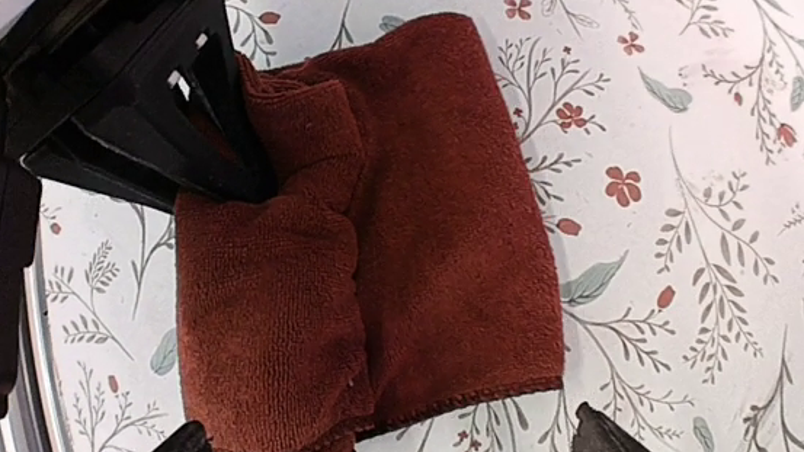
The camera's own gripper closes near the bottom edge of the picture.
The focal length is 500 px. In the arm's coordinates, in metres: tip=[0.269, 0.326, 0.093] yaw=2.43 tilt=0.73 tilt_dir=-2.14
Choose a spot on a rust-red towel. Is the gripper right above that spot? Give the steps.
Rust-red towel: at (374, 300)
Where the gripper would land: (419, 401)
Gap right in the picture ≈ -0.015 m
Gap up in the picture ≈ 0.036 m
Picture right, in the arm's axes = (cos(yaw), sin(yaw)) = (cos(2.43), sin(2.43)) = (-0.757, 0.653)
Picture up, in the arm's axes = (-sin(yaw), cos(yaw)) = (-0.653, -0.757)
Move = gap right × picture right + gap up × picture up = -0.015 × (-0.757, 0.653) + 0.036 × (-0.653, -0.757) = (-0.012, -0.037) m
New position = tip + move = (0.269, 0.326) + (-0.012, -0.037) = (0.257, 0.289) m
Length of the move = √((-0.012)² + (-0.037)²) = 0.039 m
Lined up (within 0.02 m)? 0.039 ≥ 0.02, so no
